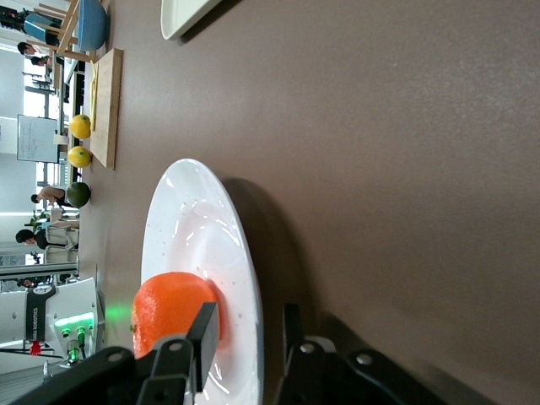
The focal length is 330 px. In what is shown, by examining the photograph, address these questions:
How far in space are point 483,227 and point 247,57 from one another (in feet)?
0.635

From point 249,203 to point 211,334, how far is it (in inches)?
3.93

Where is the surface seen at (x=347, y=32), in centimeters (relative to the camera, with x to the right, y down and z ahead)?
(3.6, -8.3, 15.7)

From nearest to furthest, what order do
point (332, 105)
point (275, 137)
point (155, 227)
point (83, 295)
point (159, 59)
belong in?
point (332, 105) → point (275, 137) → point (155, 227) → point (159, 59) → point (83, 295)

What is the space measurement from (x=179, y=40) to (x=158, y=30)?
101 millimetres

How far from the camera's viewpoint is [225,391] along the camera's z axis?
227 mm

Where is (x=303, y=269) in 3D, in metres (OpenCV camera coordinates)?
(0.017, 0.036, 0.180)

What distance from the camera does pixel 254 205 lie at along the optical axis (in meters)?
0.223

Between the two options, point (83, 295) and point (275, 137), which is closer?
point (275, 137)

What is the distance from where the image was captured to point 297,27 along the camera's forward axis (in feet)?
0.622

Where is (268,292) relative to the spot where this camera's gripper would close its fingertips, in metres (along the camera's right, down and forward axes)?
(0.009, -0.004, 0.042)

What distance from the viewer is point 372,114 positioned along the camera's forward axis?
5.67 inches

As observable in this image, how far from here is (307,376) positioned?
98 millimetres

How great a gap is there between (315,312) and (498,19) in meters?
0.143

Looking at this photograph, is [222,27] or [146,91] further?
[146,91]

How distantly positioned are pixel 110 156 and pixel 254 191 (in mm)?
572

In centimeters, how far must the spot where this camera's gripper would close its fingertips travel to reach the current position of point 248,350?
6.0

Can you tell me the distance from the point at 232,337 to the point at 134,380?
0.129 meters

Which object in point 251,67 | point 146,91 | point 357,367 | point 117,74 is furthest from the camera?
point 117,74

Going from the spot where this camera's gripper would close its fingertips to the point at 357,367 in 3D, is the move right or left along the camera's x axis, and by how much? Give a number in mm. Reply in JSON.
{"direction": "right", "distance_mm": 39}

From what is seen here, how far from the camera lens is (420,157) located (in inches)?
4.91

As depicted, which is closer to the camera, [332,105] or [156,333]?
[332,105]

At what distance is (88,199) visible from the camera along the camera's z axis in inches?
41.97

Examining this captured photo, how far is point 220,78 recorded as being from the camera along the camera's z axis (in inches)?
10.69

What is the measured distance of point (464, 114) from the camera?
0.368ft

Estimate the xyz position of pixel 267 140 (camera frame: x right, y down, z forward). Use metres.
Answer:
(-0.003, -0.041, 0.212)

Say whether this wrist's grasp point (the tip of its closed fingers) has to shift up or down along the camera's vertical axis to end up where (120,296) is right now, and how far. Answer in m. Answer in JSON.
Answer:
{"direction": "down", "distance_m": 0.114}
